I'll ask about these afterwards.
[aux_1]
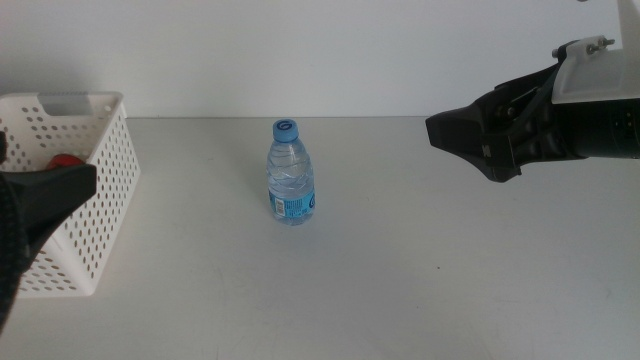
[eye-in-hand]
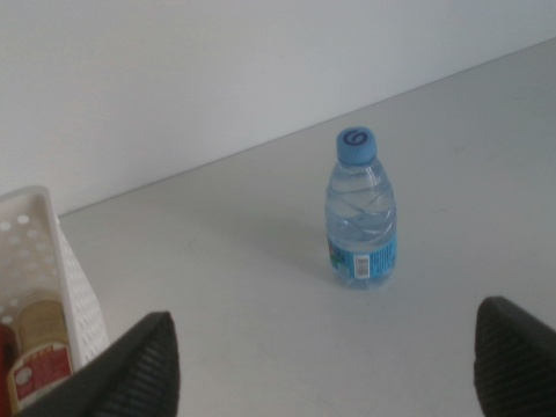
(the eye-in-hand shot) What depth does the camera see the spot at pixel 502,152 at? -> 619 millimetres
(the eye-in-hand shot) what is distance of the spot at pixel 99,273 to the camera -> 585 millimetres
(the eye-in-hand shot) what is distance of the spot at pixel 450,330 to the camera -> 465 millimetres
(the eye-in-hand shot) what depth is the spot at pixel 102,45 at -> 543 millimetres
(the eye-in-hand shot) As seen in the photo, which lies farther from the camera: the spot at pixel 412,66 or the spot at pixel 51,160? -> The spot at pixel 412,66
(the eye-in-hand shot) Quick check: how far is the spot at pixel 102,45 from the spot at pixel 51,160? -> 148 millimetres
